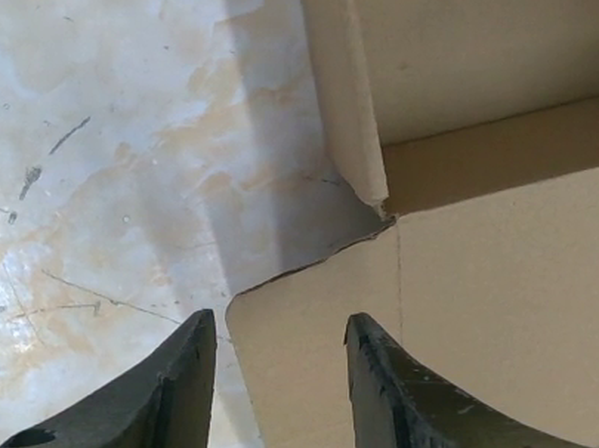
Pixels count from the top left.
To grasp the box @ [531, 68], the jaws have to slide right.
The box @ [531, 68] lies ahead of the gripper tips, along the gripper axis, by 0.119 meters.
